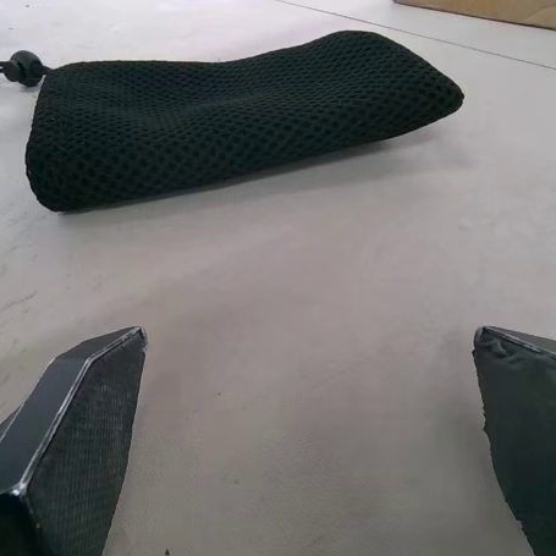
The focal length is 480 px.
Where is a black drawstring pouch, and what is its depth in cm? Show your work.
Position in the image: (125, 131)
Endpoints: (32, 129), (457, 109)
Size in the image = sqrt((457 - 32)^2 + (129 - 109)^2) = 425 px
Actual size: about 15.1 cm
Distance = focal length * actual size / size in the image = 480 * 15.1 / 425 = 17.1 cm
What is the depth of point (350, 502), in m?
0.088
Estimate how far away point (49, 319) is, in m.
0.124
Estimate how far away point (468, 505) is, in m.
0.086
